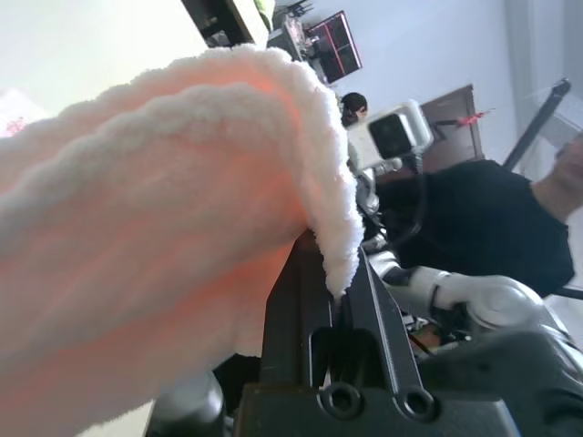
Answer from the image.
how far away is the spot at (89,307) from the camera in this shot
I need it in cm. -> 18 cm.
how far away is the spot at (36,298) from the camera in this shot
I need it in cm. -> 17 cm.
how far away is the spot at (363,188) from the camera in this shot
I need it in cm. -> 39 cm.
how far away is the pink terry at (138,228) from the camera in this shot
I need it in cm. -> 17 cm.
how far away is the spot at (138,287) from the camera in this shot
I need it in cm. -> 19 cm.
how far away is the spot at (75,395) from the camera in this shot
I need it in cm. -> 19 cm.
